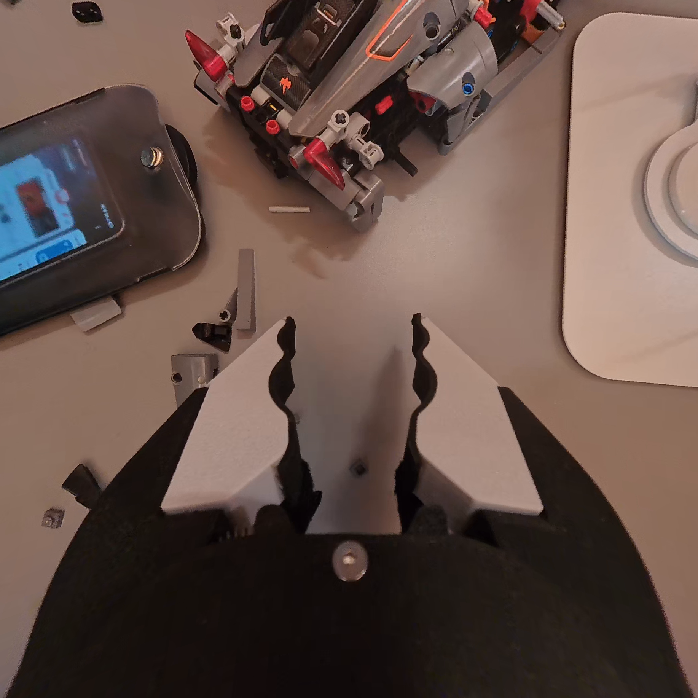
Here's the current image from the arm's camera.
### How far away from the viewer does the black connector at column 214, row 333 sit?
17.2 cm

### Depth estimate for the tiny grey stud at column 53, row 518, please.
16.7 cm

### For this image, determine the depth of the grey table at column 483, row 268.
18.0 cm

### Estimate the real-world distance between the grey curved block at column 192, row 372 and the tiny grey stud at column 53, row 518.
10.9 cm

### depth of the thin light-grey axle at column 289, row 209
18.2 cm

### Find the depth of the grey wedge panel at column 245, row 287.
17.5 cm

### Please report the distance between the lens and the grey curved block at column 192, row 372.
16.2 cm

